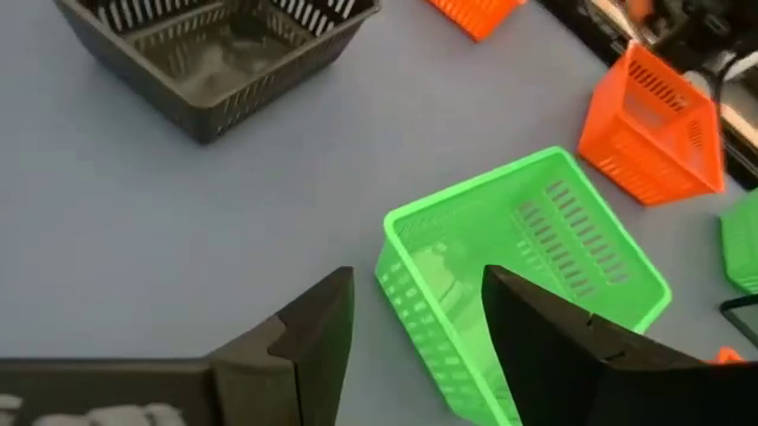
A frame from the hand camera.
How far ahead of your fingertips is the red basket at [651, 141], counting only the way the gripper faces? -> Roughly 0.210 m ahead of the tips.
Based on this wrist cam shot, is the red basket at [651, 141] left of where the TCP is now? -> No.
